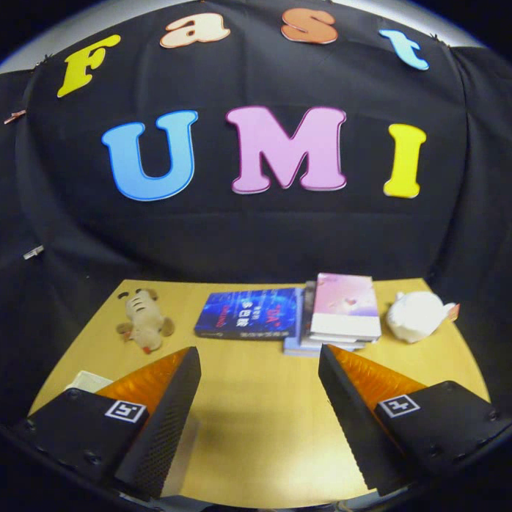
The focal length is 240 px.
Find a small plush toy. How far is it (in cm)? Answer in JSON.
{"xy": [147, 326], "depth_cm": 57.0}
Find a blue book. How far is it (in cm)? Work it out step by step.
Location: (251, 315)
Opposite edges: (199, 317), (301, 312)
Size in the image = √((301 − 199)² + (317 − 312)²) = 102 px
Physical size ≈ 26.9 cm
Distance from the camera = focal length × physical size / size in the image = 240 × 26.9 / 102 = 63.3 cm
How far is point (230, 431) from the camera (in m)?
0.34
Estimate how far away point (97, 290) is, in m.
0.94
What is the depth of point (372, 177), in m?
0.68
